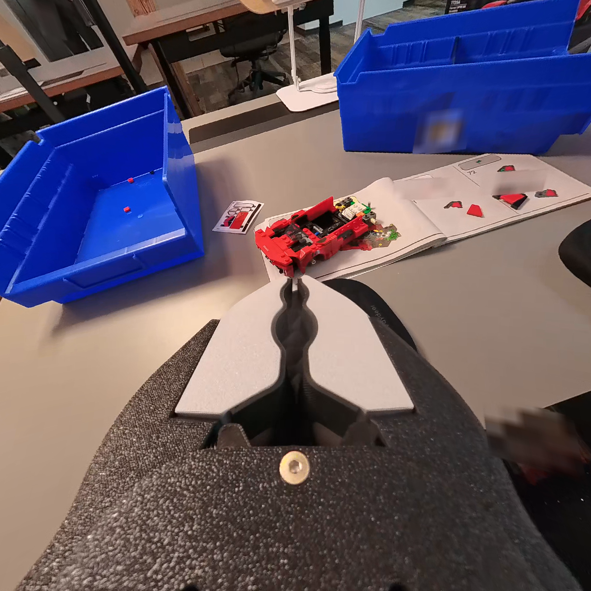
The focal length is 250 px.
Q: Along the viewing direction, how far away is pixel (559, 4), in inches?
A: It's 13.3 inches away.
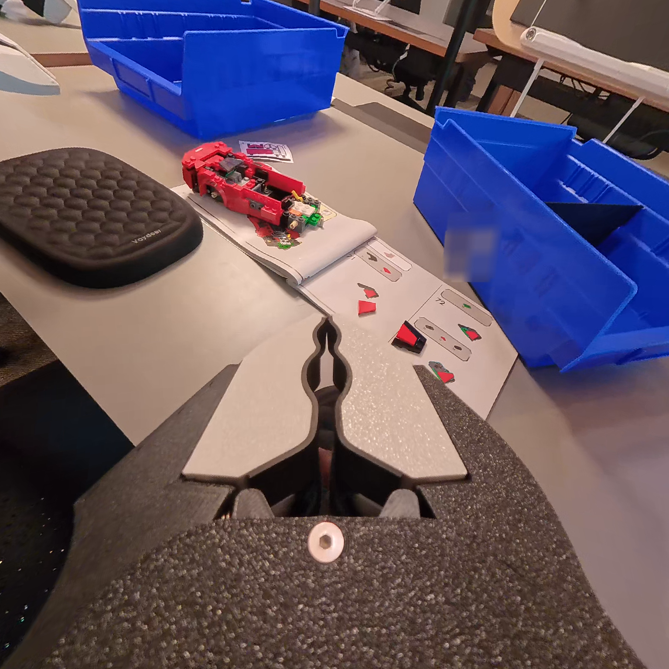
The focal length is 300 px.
Q: Along the viewing direction, how far away is pixel (214, 560), in inches?
A: It's 1.8 inches away.
